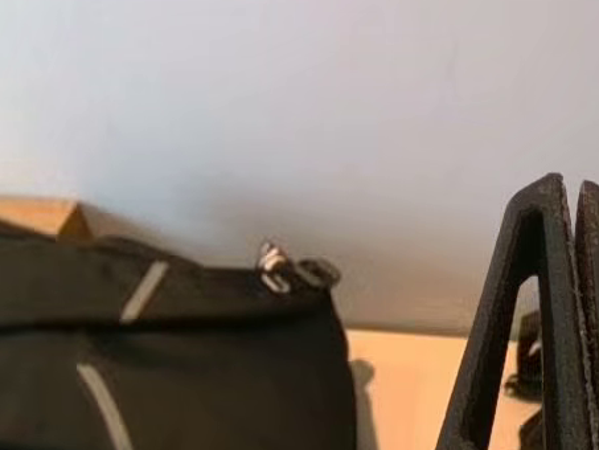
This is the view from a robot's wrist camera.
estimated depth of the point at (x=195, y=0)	729mm
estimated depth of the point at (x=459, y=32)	667mm
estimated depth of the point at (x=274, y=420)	652mm
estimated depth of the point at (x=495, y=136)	725mm
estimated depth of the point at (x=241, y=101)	788mm
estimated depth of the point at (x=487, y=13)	648mm
